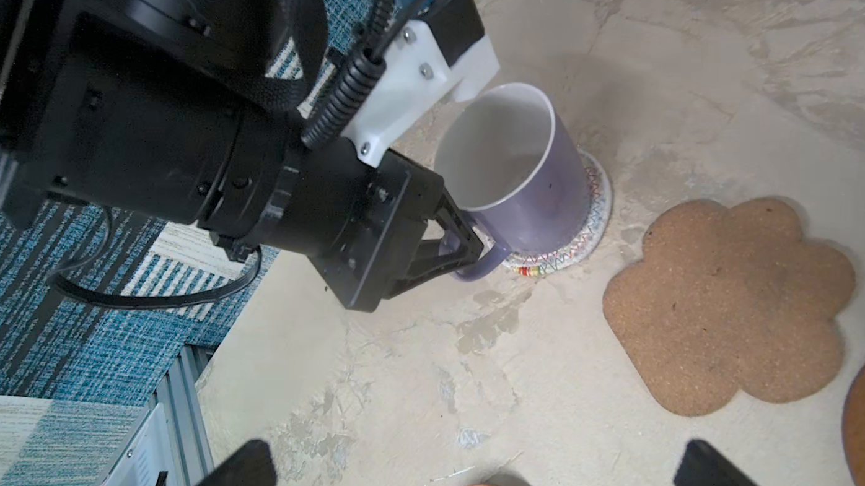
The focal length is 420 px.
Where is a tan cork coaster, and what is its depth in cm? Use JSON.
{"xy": [725, 302], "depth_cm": 23.8}
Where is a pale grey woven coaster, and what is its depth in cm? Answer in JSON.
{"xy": [592, 225], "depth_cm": 30.0}
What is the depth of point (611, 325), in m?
0.269
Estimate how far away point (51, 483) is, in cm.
55.9
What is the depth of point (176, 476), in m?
0.491
